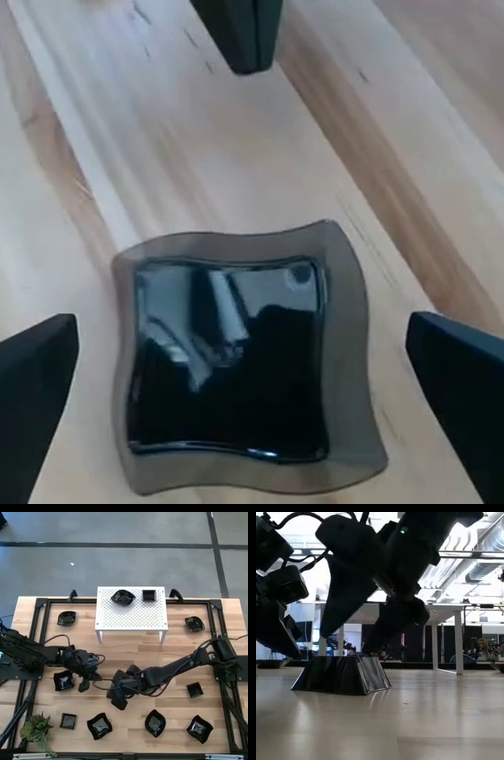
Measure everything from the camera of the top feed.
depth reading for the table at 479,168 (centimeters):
16.4
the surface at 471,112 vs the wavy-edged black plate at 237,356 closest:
wavy-edged black plate at 237,356
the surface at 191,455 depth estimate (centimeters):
13.9
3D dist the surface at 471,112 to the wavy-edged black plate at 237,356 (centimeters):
12.0
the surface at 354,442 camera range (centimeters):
14.5
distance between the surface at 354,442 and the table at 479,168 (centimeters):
10.2
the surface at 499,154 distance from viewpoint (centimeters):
16.5
